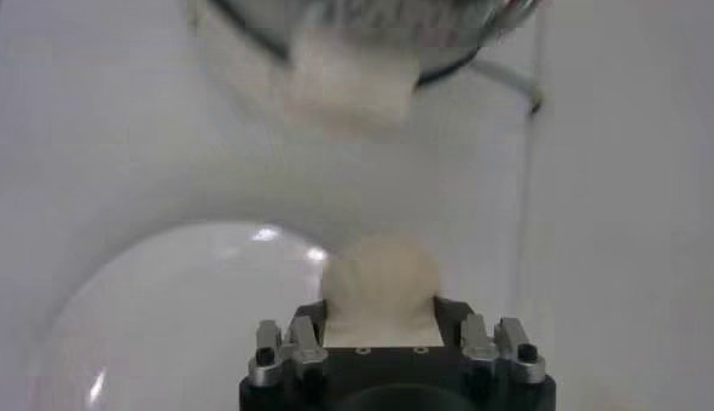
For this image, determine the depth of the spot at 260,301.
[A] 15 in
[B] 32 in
A
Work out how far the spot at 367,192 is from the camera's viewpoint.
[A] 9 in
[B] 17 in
B
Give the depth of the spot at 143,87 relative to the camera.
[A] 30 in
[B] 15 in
B
